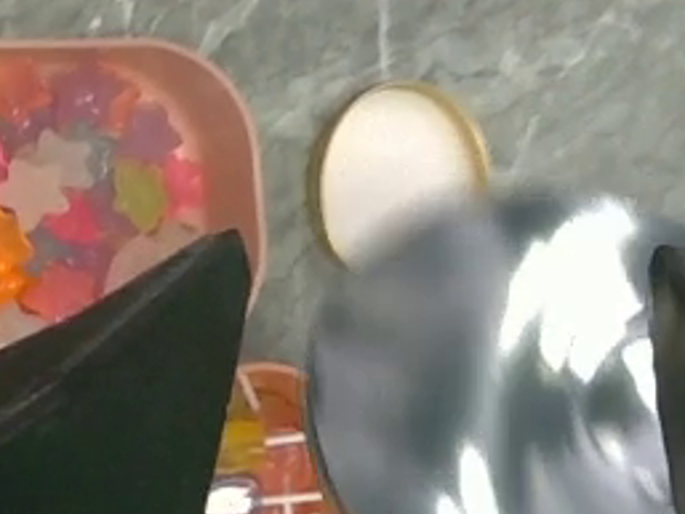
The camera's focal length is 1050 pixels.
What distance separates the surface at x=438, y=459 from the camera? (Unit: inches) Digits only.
7.2
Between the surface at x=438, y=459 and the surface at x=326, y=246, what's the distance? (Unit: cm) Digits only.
22.6
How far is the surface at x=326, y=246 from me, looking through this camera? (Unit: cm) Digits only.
40.3
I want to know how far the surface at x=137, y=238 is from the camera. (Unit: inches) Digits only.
13.8
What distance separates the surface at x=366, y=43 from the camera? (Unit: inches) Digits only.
16.2
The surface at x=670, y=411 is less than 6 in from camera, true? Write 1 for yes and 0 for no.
1
